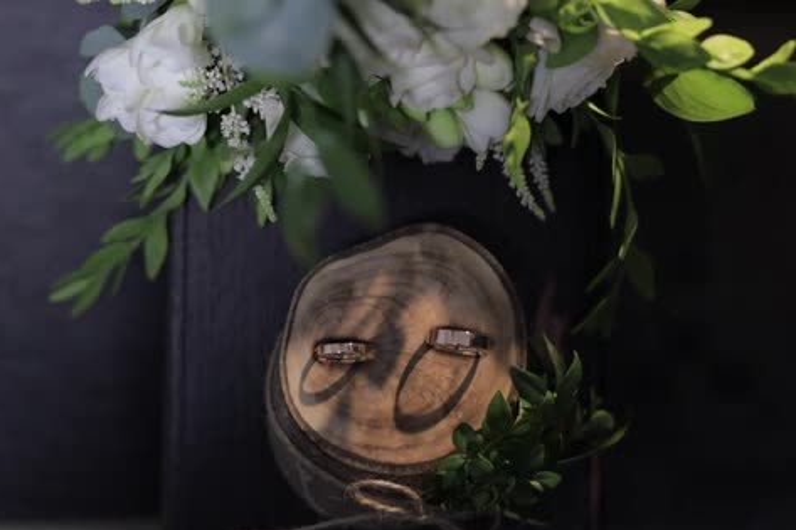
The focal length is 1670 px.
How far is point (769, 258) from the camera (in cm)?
78.1
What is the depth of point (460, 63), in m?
0.497
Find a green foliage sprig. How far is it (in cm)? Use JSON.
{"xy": [525, 443], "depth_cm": 57.6}
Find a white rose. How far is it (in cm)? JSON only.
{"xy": [153, 79], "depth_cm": 53.0}
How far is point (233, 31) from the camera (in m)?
0.427
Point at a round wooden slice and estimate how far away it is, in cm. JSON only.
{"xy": [403, 364], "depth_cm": 58.9}
